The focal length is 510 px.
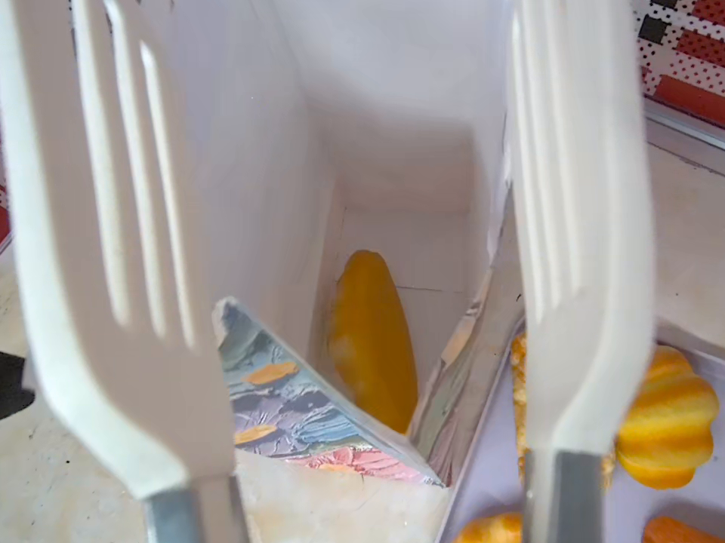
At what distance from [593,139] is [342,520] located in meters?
0.346

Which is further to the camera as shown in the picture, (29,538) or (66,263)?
(29,538)

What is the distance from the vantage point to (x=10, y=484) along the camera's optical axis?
41.6cm

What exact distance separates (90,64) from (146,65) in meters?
0.013

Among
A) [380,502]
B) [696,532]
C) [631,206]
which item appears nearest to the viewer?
[631,206]

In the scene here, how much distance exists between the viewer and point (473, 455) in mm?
348

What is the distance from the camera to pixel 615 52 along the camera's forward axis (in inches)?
2.46

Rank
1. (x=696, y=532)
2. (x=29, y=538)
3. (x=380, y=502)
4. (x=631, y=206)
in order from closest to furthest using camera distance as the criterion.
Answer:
1. (x=631, y=206)
2. (x=696, y=532)
3. (x=380, y=502)
4. (x=29, y=538)

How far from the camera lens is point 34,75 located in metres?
0.065

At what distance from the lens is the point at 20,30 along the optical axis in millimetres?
65

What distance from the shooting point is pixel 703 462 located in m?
0.296

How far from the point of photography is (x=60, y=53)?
0.069 metres

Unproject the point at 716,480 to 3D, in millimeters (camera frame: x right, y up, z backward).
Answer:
(232, -128, -310)

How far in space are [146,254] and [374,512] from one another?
324mm

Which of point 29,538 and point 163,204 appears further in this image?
point 29,538

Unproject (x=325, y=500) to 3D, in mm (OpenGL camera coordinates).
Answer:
(-26, -157, -361)

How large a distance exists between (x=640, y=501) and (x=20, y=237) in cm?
36.8

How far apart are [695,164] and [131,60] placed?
0.446 meters

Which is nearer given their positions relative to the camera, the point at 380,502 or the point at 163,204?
the point at 163,204

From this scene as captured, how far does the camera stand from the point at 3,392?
16.5 centimetres

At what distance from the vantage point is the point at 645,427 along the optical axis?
0.297 m

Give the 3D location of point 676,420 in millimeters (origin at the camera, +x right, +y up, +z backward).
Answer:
(191, -85, -291)

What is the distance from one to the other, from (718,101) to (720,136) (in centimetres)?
2.8
